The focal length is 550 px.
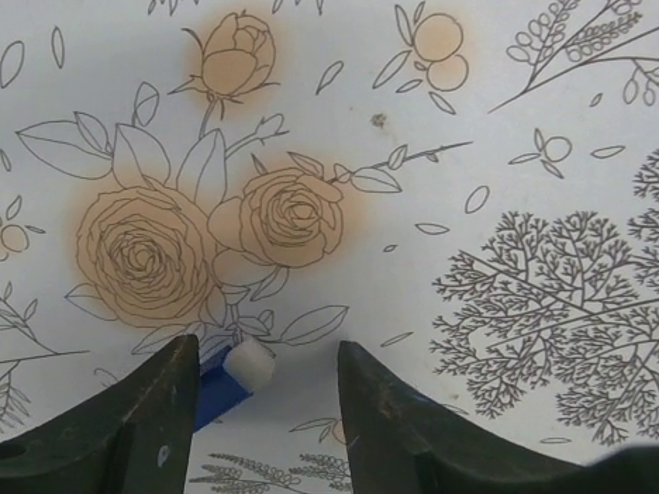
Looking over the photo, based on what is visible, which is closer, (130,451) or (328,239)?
(130,451)

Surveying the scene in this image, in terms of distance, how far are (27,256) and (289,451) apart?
0.10 m

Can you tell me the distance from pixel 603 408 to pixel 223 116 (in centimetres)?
12.6

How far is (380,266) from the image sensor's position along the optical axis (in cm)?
14.3

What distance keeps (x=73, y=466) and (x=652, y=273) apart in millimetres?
135

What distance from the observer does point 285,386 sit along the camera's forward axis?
15.6 centimetres

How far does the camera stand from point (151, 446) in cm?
9.3

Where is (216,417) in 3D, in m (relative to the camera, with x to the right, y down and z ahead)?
(-0.032, 0.048, 0.151)

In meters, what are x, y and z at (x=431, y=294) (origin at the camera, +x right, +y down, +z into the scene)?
(0.026, 0.012, 0.144)

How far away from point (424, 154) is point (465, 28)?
0.03 metres

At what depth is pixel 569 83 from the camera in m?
0.13

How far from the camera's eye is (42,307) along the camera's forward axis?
0.15m

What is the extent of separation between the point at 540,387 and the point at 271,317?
0.07 m

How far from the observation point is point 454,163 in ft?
0.44

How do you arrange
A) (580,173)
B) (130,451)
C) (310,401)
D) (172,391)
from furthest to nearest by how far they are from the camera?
(310,401)
(580,173)
(172,391)
(130,451)

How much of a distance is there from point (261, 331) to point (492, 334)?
0.200ft

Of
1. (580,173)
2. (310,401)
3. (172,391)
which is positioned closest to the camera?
(172,391)

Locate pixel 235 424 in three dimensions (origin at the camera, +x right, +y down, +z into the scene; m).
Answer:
(-0.028, 0.054, 0.162)

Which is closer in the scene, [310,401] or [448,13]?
[448,13]

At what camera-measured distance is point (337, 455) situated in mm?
164

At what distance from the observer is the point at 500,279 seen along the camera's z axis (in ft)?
0.47

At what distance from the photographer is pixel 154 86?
130mm

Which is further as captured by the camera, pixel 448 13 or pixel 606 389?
pixel 606 389
